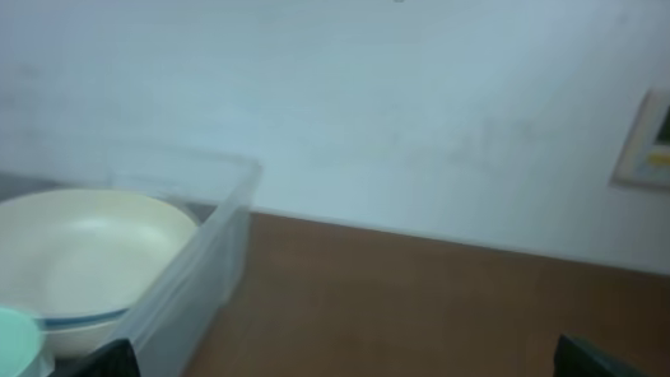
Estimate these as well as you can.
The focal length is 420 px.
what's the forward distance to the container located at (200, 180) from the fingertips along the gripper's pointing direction About 37 cm.
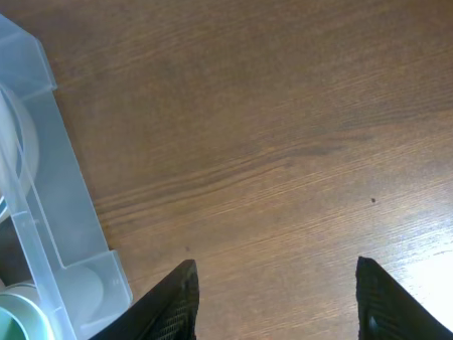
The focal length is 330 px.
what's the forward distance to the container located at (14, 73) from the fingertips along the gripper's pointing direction About 29 cm.
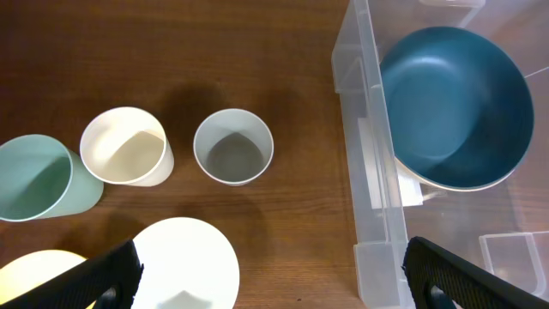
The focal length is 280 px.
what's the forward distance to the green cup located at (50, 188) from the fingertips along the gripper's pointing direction About 19 cm.
